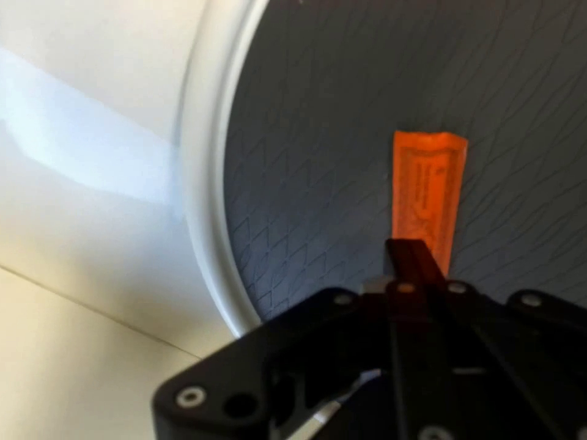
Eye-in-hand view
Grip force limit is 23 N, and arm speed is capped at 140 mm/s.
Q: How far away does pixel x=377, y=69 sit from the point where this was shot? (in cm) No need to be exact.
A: 16 centimetres.
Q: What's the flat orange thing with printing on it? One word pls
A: Packet
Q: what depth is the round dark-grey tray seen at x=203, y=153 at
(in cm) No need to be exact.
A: 19 centimetres.
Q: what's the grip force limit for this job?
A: The grip force limit is 23 N.
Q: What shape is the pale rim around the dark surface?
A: It's curved, like part of a circle.
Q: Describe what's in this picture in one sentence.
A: A black robotic gripper is over a small orange packet lying on a dark textured surface with a curved pale rim, next to a white surface.
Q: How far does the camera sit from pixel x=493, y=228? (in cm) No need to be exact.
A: 18 centimetres.
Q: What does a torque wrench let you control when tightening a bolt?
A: The tightening torque
